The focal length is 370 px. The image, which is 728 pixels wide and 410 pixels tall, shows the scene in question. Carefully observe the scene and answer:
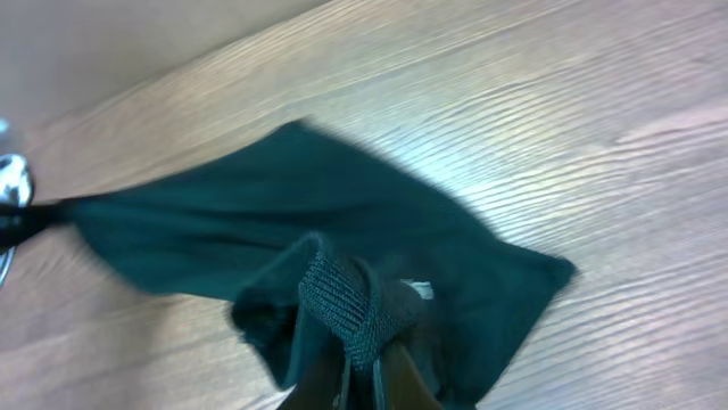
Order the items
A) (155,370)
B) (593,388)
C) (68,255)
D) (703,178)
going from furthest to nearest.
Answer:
(68,255), (155,370), (703,178), (593,388)

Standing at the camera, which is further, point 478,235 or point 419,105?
point 419,105

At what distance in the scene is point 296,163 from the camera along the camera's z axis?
21.15 inches

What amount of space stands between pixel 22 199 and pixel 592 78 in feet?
2.931

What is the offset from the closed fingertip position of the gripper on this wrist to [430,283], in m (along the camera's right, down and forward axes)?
(0.087, 0.063, 0.361)

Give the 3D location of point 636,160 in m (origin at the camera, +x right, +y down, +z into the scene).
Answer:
(0.339, -0.053, 0.449)

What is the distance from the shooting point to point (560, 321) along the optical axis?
0.423m

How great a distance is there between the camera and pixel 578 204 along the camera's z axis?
1.477ft

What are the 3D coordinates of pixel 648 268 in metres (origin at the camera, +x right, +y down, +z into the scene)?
(0.330, 0.074, 0.418)

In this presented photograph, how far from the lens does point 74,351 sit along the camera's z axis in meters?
0.537

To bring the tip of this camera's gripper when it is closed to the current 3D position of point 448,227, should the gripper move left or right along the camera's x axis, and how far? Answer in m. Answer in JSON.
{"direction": "right", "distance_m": 0.113}

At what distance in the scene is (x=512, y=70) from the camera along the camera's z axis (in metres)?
0.511

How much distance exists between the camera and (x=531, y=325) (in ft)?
1.393

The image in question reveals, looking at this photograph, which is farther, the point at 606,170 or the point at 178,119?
the point at 178,119

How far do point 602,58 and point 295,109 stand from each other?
1.422ft

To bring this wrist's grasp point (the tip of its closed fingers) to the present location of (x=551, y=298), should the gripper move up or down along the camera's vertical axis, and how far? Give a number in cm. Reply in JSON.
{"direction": "down", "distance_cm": 7.7}

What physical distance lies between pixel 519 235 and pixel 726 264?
215 mm

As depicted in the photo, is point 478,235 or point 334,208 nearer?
point 478,235

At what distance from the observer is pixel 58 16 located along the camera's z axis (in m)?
0.487

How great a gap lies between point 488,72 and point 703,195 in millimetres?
295

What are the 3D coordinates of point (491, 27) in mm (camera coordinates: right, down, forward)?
(191, -255, 533)

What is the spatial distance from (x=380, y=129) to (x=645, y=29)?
14.80 inches

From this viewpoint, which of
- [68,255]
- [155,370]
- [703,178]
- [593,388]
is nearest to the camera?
[593,388]

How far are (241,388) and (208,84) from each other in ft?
1.534

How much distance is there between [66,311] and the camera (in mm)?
556

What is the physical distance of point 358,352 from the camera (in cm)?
7.4

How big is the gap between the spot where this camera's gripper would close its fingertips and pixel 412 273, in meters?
0.379
